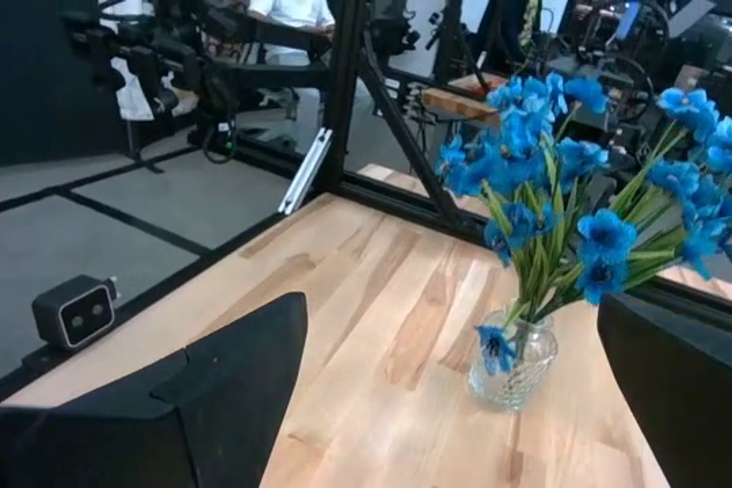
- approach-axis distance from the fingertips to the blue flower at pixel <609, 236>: 15.3 cm
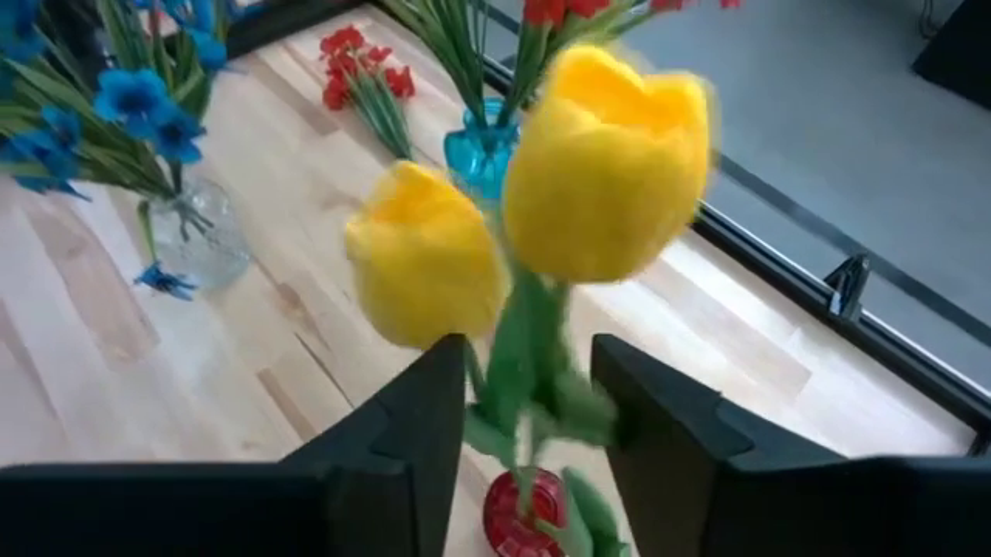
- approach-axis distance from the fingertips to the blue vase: 34.4 cm
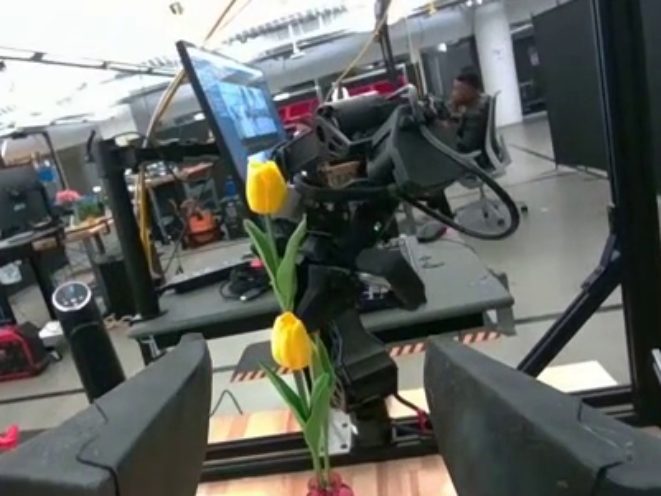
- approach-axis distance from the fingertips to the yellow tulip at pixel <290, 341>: 29.8 cm
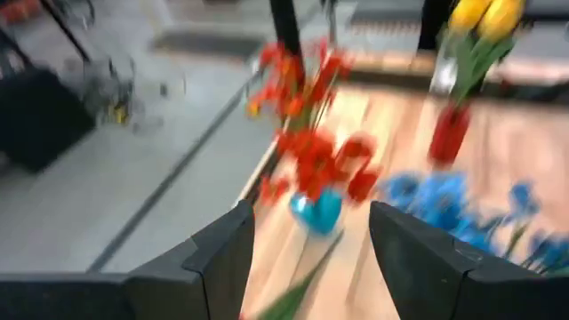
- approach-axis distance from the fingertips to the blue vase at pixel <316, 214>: 30.4 cm
